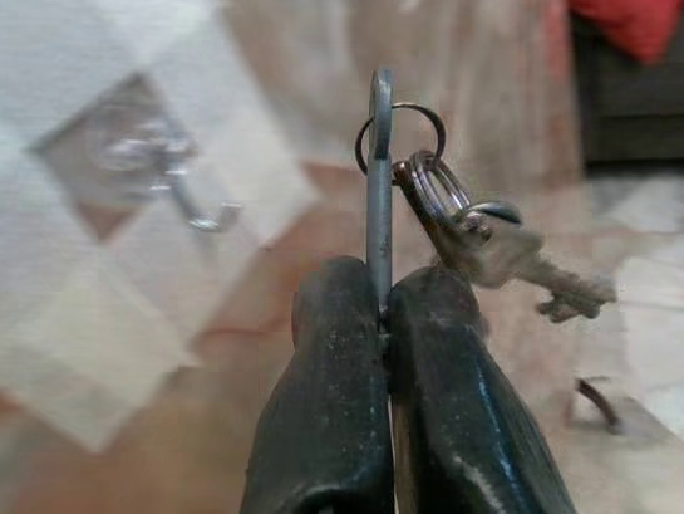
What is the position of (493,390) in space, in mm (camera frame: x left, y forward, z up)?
(-19, 62, -16)

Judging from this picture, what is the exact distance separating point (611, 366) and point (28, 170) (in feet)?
3.543

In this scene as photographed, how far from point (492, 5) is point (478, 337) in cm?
36.5

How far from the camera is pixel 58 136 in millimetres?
104

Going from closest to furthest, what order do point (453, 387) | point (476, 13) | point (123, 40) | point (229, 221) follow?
point (453, 387) → point (123, 40) → point (229, 221) → point (476, 13)

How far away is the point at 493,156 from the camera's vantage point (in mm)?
370

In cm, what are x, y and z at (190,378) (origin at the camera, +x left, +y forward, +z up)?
(3.9, 13.1, -3.2)

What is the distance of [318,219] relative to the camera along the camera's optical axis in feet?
0.590

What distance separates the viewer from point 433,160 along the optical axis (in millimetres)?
116

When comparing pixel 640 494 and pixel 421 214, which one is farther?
pixel 640 494

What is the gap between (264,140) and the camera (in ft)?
0.514

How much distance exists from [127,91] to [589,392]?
89.3cm

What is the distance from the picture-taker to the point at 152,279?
12.2 cm

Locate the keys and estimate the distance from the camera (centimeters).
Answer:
[464,223], 10.9 centimeters

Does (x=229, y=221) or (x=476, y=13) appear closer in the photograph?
(x=229, y=221)

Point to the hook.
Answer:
(176, 177)

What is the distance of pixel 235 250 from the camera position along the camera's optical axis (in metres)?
0.145

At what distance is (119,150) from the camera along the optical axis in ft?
0.381

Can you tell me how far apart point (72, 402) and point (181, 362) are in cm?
2.8
